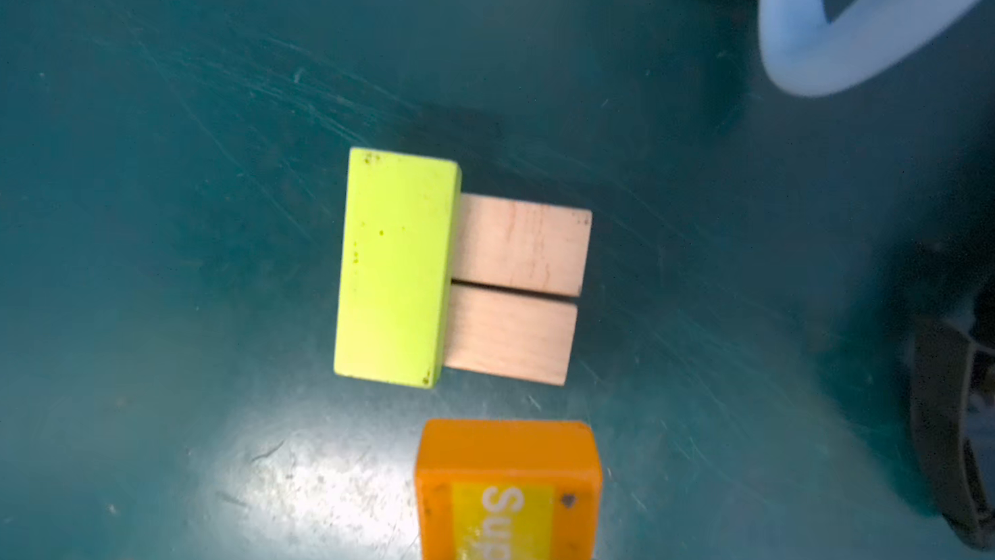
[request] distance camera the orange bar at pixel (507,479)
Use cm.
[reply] 7.1cm.
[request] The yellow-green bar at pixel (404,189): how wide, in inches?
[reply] 1.2in.
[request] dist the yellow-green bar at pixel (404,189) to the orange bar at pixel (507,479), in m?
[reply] 0.084m.
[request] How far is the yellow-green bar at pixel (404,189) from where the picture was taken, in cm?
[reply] 12.5cm.
